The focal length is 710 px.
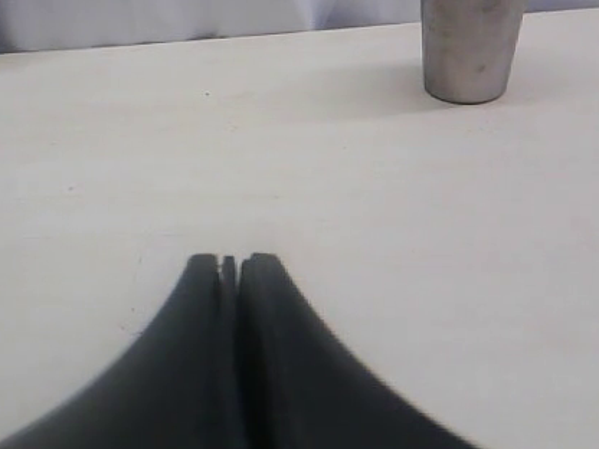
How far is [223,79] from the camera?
0.596m

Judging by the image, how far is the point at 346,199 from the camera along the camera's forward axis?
17.86 inches

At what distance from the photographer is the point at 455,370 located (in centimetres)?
34.6

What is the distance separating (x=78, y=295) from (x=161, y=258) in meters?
0.051

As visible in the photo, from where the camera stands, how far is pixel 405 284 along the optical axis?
0.392m

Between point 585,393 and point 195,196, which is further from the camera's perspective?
point 195,196

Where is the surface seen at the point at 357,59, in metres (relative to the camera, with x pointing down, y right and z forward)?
(-0.144, 0.051, 0.613)

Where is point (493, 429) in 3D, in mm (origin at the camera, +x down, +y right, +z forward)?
(86, 81, 321)

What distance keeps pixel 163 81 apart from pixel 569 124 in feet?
1.060

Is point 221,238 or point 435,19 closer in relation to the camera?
point 221,238

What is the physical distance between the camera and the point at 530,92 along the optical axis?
1.807ft

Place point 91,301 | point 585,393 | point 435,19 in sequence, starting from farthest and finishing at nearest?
1. point 435,19
2. point 91,301
3. point 585,393

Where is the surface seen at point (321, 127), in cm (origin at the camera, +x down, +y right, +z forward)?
(-7.2, 1.7, 52.6)

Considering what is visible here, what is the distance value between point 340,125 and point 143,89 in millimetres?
181

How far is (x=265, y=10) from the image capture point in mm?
651

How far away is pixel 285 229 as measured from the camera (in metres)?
0.432

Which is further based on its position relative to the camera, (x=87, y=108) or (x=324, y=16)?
(x=324, y=16)

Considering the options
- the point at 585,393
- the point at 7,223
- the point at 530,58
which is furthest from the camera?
the point at 530,58

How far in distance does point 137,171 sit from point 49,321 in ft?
0.467

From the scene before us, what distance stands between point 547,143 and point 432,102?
0.301 ft

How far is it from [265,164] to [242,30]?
22.6cm

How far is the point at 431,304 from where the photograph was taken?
38.0 centimetres

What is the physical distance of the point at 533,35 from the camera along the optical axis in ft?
2.076
